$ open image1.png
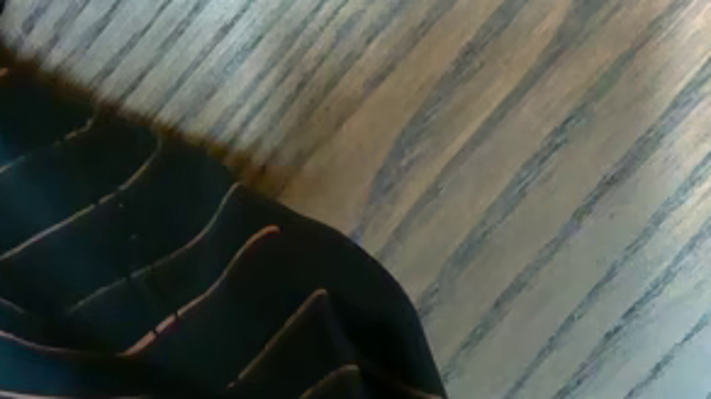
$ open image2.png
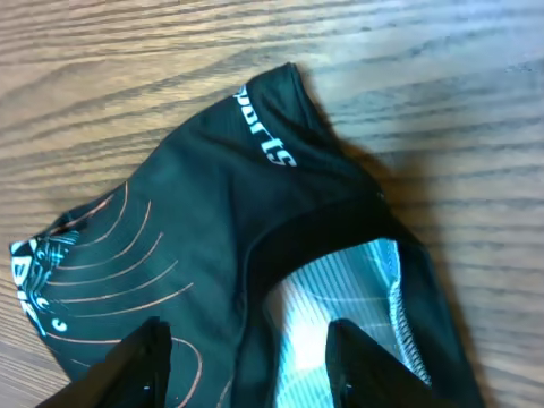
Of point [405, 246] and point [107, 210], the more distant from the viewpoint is point [107, 210].
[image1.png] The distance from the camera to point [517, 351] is 5.4 inches.
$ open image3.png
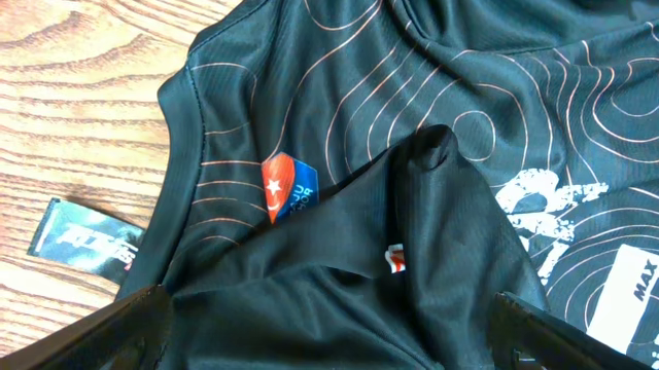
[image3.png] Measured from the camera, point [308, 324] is 6.2 inches away.
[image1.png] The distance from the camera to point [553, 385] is 5.5 inches.
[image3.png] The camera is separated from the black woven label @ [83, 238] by 6.0 inches.
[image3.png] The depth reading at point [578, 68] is 6.1 inches.
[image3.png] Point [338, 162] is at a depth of 6.2 inches.
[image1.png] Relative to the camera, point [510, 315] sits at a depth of 5.4 inches.
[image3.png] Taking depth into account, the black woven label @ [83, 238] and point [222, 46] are 4.3 inches apart.
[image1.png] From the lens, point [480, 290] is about 5.4 inches away.
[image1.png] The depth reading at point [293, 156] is 5.2 inches.
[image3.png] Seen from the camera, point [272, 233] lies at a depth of 5.9 inches.
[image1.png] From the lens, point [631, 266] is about 5.3 inches away.
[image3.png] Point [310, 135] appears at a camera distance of 6.1 inches.
